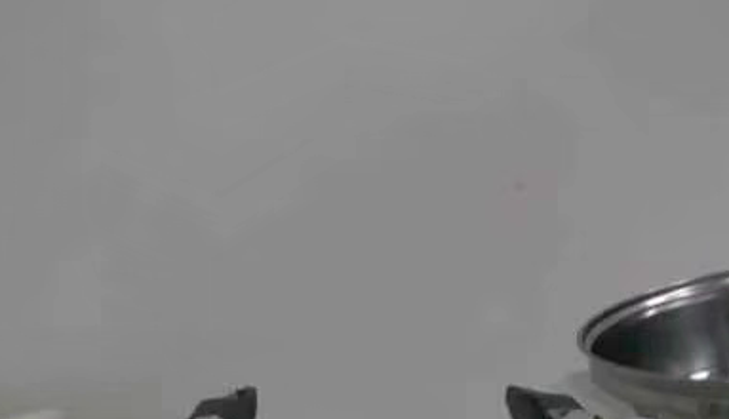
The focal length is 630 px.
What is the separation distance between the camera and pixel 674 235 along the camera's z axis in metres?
0.646

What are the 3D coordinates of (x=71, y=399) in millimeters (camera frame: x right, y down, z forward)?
(-328, 211, 675)

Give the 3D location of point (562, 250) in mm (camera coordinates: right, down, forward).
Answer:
(205, 43, 651)

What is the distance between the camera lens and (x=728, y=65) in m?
0.644

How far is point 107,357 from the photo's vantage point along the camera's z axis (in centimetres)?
67.3

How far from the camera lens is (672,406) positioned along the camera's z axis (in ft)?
0.942

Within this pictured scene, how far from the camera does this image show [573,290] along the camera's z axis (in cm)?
65.1

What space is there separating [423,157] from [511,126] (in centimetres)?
9.5

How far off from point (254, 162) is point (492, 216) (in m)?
0.256

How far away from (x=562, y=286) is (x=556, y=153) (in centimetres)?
13.8

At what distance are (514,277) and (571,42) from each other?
0.805 feet

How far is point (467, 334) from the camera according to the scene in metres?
0.656

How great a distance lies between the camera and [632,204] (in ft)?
2.124

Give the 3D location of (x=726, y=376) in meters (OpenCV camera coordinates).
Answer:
(0.267, 0.123, 0.458)

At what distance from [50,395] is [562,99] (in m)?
0.639

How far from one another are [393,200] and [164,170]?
247 millimetres

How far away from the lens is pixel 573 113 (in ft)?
2.134

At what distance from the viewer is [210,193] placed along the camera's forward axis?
2.192 ft
